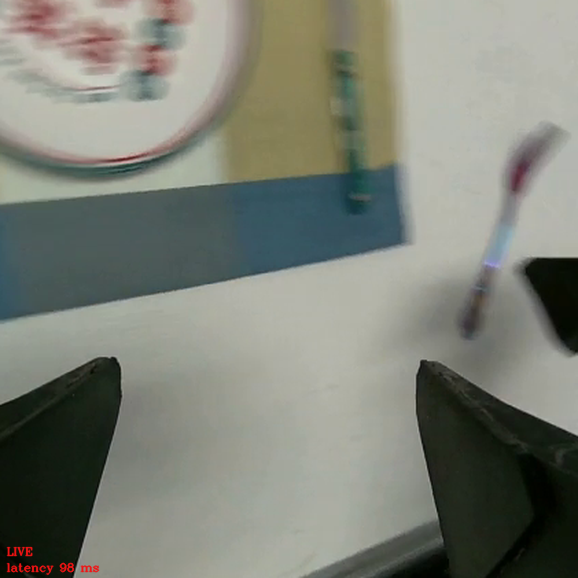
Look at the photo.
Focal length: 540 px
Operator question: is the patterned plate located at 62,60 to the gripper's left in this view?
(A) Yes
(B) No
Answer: (A) Yes
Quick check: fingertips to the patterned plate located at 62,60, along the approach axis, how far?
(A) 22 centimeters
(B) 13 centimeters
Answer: (A) 22 centimeters
